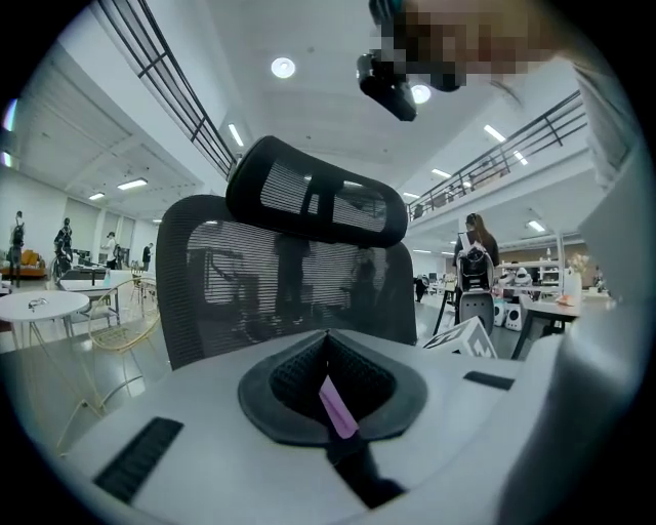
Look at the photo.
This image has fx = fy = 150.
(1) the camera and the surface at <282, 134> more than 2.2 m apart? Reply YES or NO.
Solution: YES.
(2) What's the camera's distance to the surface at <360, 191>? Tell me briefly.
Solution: About 0.31 m.
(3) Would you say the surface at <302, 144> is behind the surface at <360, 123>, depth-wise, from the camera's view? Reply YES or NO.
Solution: YES.
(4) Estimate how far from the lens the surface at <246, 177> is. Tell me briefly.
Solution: It's about 0.18 m away.
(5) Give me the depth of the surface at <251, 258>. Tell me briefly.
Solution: Approximately 0.22 m.
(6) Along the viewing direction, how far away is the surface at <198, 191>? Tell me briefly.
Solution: It's roughly 2.30 m from the lens.
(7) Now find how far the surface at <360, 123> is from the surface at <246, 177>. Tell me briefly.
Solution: My estimate is 5.99 m.
